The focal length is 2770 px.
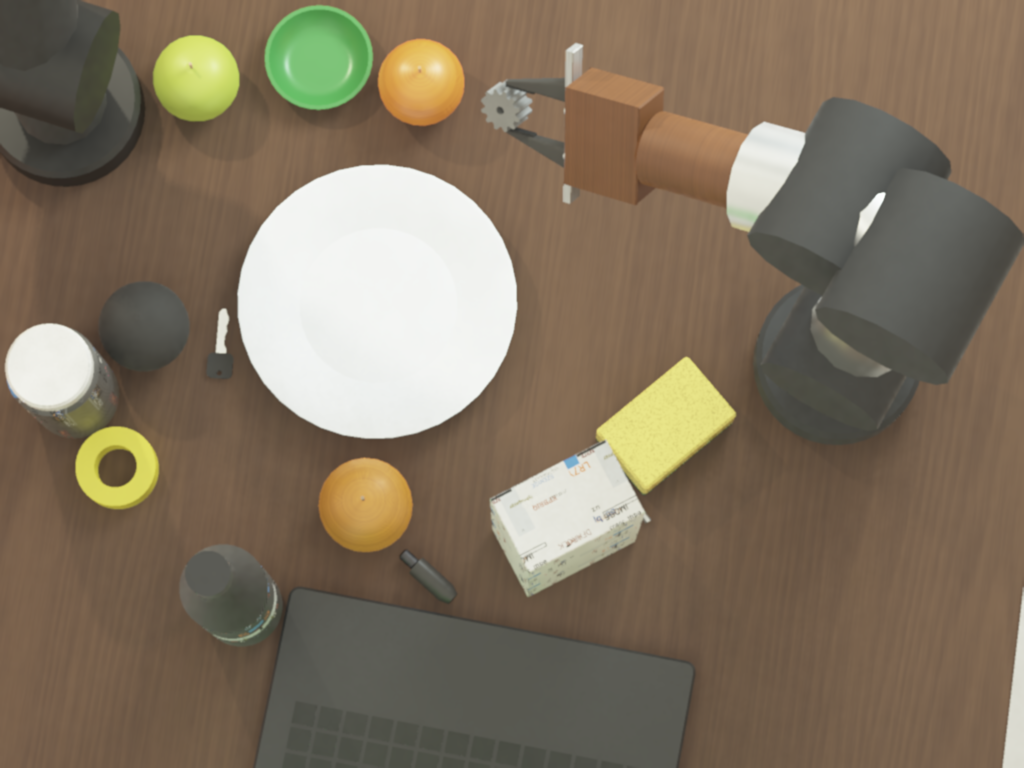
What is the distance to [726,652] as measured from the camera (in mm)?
2049

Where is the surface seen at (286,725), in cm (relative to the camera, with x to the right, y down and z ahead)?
(-16.5, 25.0, 202.8)

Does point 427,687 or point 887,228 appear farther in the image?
point 427,687

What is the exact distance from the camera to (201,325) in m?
2.092

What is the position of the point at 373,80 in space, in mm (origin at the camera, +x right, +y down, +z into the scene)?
(-106, -233, 2125)

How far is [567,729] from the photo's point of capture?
2027mm

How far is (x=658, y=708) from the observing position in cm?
203.0

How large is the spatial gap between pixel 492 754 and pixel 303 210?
16.97 inches

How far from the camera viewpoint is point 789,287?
82.53 inches

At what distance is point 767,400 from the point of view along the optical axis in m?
2.057

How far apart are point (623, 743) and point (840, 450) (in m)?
0.273

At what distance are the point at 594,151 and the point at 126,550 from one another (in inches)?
19.30

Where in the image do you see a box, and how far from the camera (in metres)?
(566, 517), 1.892 metres

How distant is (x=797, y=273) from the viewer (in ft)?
5.897

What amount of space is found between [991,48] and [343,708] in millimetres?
704

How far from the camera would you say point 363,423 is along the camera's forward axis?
6.761 ft

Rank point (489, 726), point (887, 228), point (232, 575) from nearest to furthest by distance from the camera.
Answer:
point (887, 228) → point (232, 575) → point (489, 726)

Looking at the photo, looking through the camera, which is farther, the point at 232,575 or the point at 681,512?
the point at 681,512

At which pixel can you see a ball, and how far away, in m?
(143,326), 2.025 m
